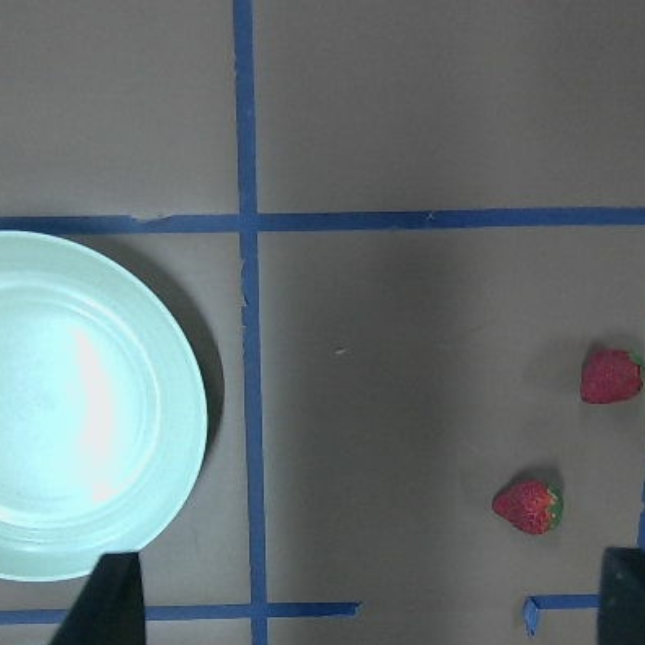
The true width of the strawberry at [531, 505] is 3.7 cm.
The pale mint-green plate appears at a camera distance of 43.7 cm.
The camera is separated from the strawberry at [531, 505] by 43.6 cm.
